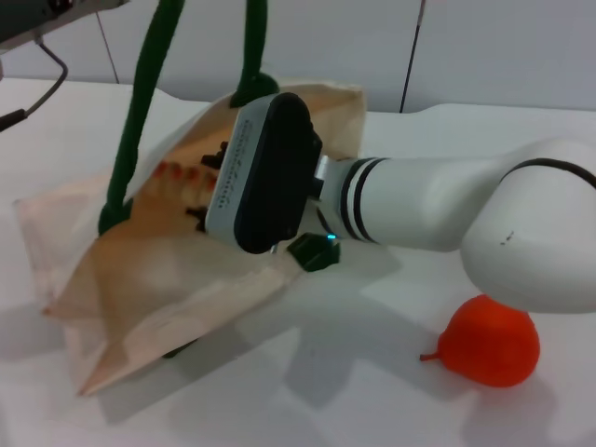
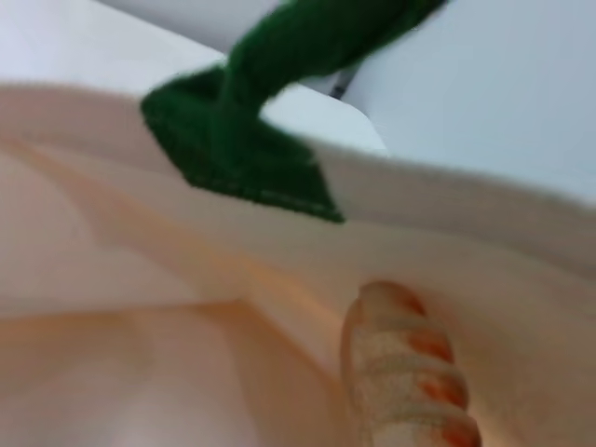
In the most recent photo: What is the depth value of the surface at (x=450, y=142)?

Around 0.54 metres.

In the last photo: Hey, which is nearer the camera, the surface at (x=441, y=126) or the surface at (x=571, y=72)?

The surface at (x=571, y=72).

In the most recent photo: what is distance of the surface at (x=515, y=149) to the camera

Around 0.48 metres.

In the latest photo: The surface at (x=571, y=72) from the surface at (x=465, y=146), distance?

Around 0.11 metres.

